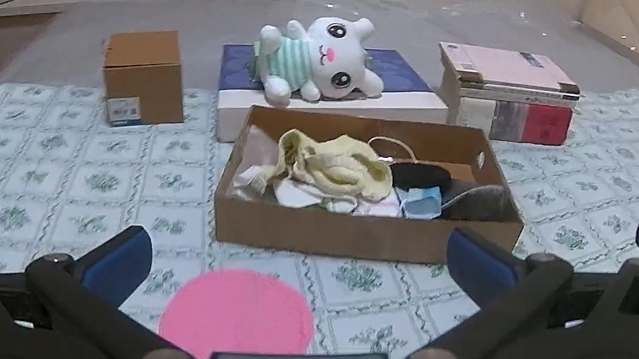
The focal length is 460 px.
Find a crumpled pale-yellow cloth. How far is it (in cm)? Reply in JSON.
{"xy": [337, 164], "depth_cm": 51.8}
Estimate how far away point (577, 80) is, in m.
1.032
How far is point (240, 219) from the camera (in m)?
0.467
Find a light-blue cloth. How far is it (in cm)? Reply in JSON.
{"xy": [419, 204], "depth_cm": 49.0}
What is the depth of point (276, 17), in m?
1.223
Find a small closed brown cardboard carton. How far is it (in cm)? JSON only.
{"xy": [143, 76], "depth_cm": 65.6}
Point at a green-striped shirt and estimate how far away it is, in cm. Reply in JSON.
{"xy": [292, 63], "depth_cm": 65.4}
